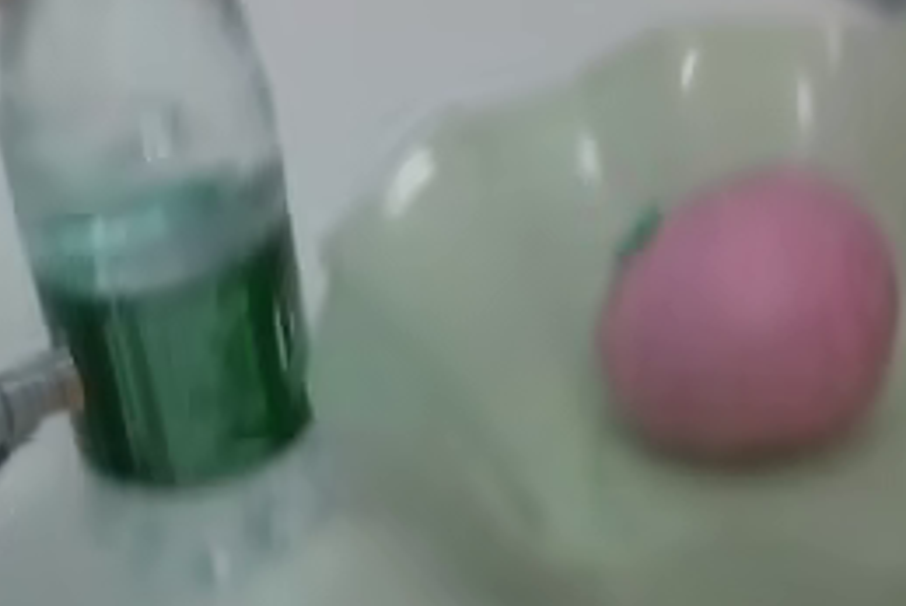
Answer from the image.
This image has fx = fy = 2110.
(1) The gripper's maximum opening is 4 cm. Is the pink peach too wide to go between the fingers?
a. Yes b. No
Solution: a. Yes
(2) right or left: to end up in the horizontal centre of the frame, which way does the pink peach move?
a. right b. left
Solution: b. left
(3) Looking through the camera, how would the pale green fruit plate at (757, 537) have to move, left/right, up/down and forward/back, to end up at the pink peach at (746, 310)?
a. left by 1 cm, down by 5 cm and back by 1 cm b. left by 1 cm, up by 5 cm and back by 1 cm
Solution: b. left by 1 cm, up by 5 cm and back by 1 cm
